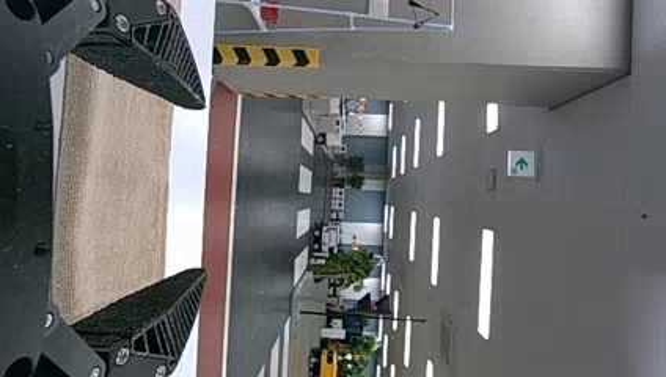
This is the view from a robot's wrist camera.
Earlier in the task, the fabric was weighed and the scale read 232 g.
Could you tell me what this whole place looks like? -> The view is turned on its side and shows a large indoor space with rows of bright ceiling lights, a dark floor with painted markings, and some plants in the background. Close to the camera, two black ridged gripper fingers sit on either side of a tan, textured piece of fabric on a white surface.
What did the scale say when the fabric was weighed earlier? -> 232 g
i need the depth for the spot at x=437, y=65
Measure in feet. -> 7.0 feet
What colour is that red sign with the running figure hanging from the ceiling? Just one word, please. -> Green
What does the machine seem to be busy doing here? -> Handling a piece of fabric
